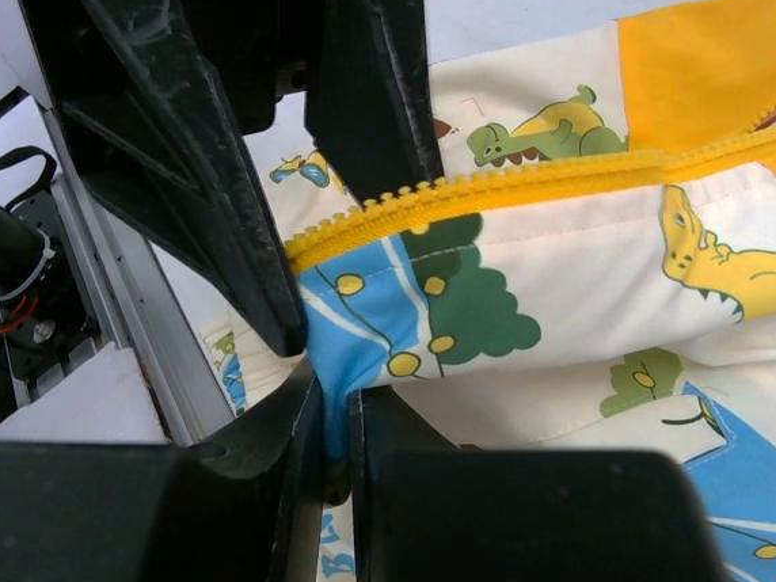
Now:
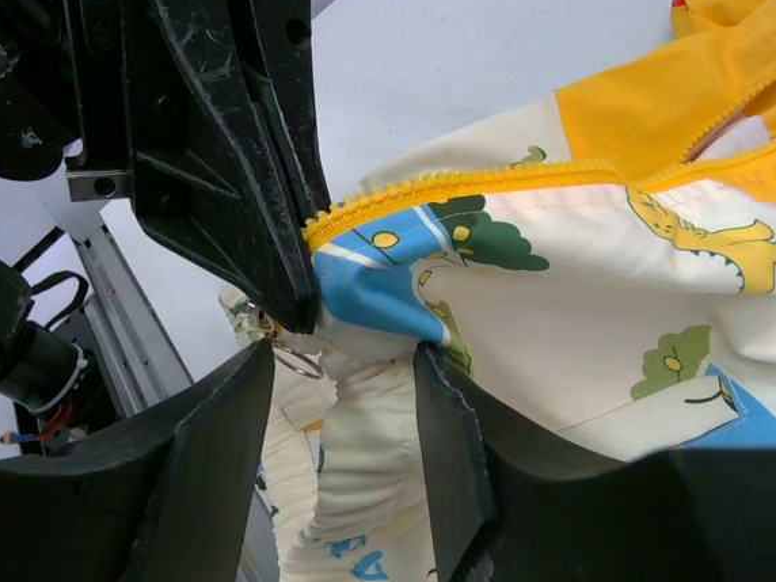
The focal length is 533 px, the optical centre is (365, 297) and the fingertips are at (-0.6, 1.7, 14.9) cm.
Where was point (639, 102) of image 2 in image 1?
[712, 51]
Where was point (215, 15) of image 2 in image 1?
out of view
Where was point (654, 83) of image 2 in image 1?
[737, 28]
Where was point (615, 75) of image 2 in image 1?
[691, 12]
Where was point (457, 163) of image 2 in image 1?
[494, 91]
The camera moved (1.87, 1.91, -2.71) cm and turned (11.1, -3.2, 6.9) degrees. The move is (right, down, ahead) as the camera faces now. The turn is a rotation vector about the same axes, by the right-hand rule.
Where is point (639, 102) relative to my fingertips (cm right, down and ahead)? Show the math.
Same point in image 1: (712, 51)
Lens distortion: small
Without the rotation = (712, 51) rotated by (-11.1, 3.2, -6.9) degrees = (703, 122)
Disparity in x = 703 - 639 = 64 px
Pixels from centre = 703 - 365 = 338 px
Depth = (focal length * move right - pixels from centre * move ahead) / disparity = (533 * 1.87 - 338 * (-2.71)) / 64 = (996.71 - (-915.98)) / 64 = 1912.69 / 64 = 29.9 cm
Right of the camera ≈ 15.6 cm
Down from the camera ≈ -11.0 cm
From the fingertips = (right, down, depth) - fingertips = (15.6, -11.0, 29.9) - (-0.6, 1.7, 14.9) = (16.2, -12.7, 15.0) cm
Between the fingers? no
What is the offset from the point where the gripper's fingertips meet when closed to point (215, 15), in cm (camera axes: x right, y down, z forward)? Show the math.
Same point in image 1: out of view, so can't triangulate
Depth by eye ≈ 13.4 cm
Right of the camera = (x - centre x) * depth / focal length = (215 - 365) * 13.4 / 533 = -3.8 cm
Down from the camera = (y - centre y) * depth / focal length = (15 - 297) * 13.4 / 533 = -7.1 cm
From the fingertips = (right, down, depth) - fingertips = (-3.8, -7.1, 13.4) - (-0.6, 1.7, 14.9) = (-3.2, -8.8, -1.5) cm
Between the fingers? no
